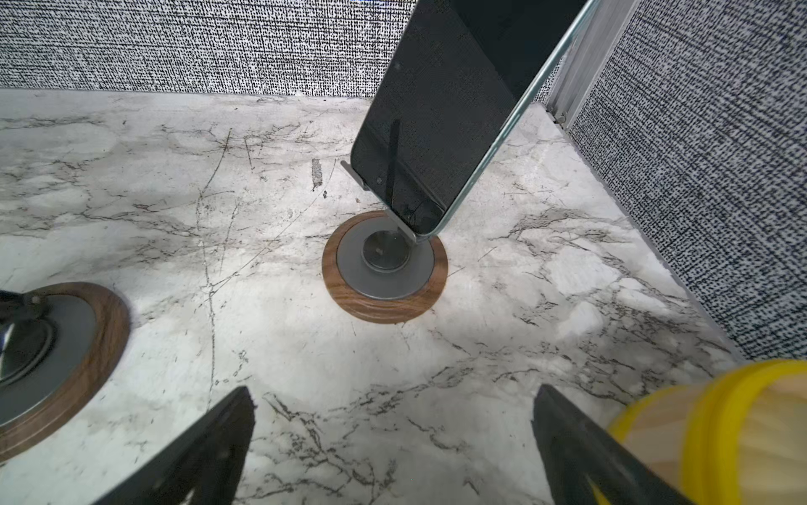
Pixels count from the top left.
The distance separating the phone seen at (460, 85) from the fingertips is 12 centimetres.
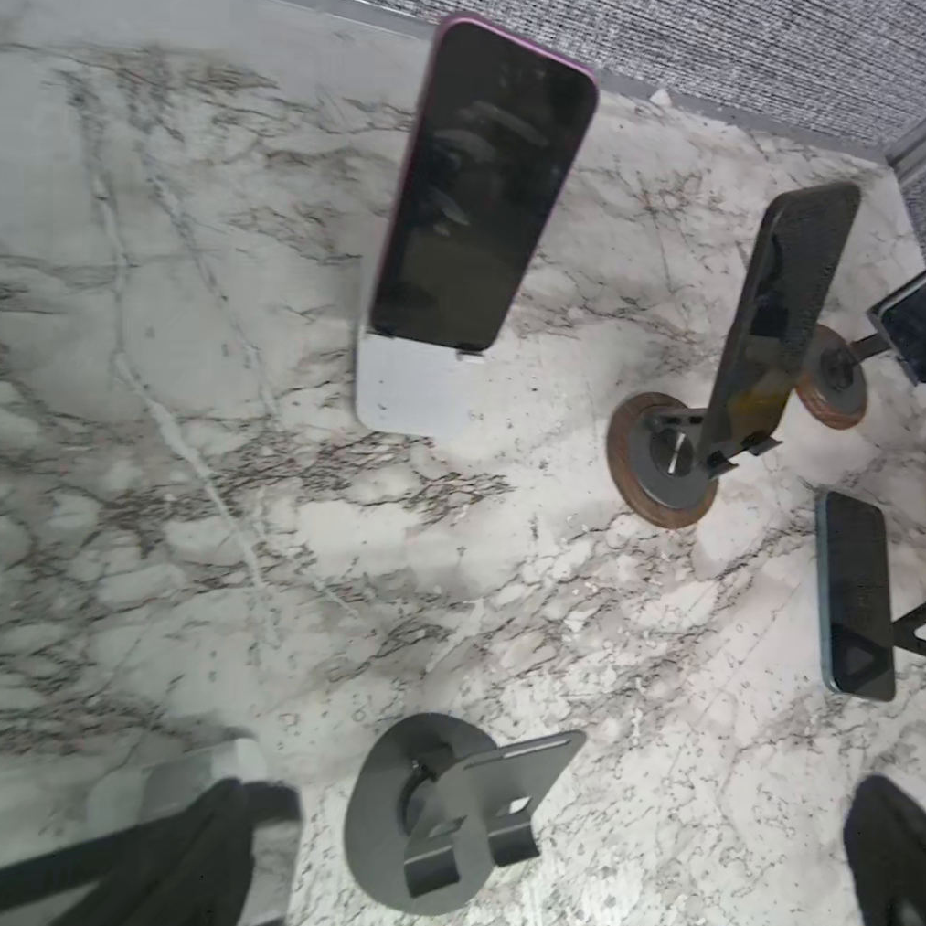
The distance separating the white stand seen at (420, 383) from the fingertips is 29 centimetres.
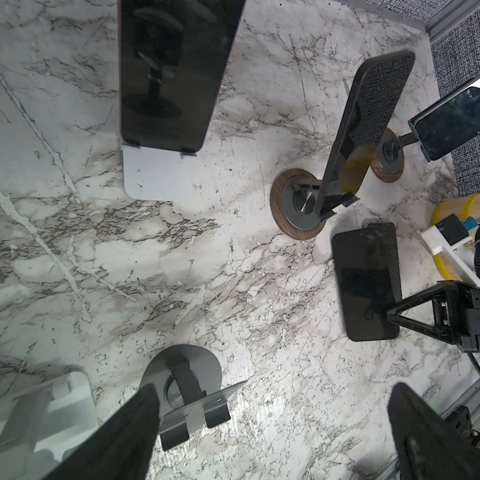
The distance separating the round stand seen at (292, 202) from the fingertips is 28 centimetres.
